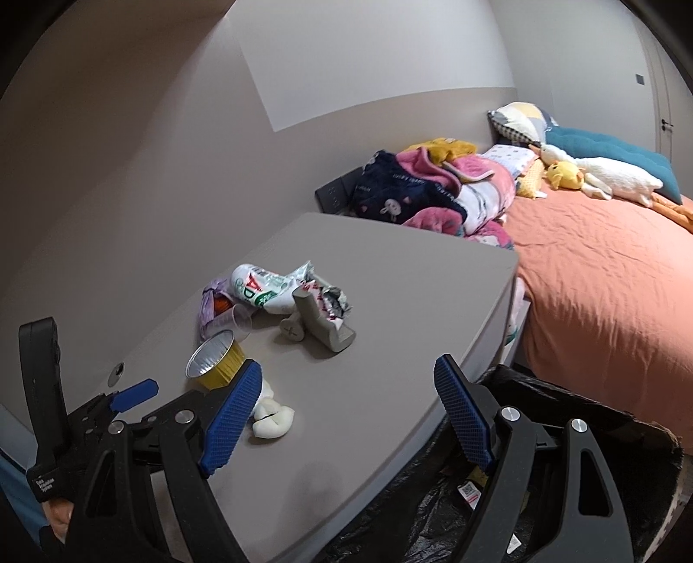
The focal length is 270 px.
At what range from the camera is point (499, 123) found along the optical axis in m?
1.204

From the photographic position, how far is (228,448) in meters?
0.076

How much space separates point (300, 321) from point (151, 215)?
0.384 m

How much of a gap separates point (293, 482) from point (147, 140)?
58.0 centimetres

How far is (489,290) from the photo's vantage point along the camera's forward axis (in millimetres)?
279

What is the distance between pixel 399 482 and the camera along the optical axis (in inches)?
8.84

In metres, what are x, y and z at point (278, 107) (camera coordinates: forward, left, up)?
(0.488, 0.161, 0.422)

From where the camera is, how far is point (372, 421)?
8.36 inches

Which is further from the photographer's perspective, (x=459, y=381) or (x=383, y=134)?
(x=383, y=134)

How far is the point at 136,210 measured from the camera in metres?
0.368

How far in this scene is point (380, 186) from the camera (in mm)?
621

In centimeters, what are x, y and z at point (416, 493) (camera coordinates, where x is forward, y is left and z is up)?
(28.7, -9.7, -28.6)

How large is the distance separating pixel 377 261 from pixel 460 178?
0.505 m

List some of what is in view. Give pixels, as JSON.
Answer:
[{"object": "orange bed", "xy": [607, 269]}, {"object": "foil cup", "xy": [215, 362]}, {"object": "black bag", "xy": [626, 454]}]

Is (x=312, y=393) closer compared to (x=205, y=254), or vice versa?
(x=312, y=393)

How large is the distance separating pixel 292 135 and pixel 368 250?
367mm

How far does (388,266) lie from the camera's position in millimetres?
372

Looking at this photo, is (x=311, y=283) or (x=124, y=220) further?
(x=124, y=220)
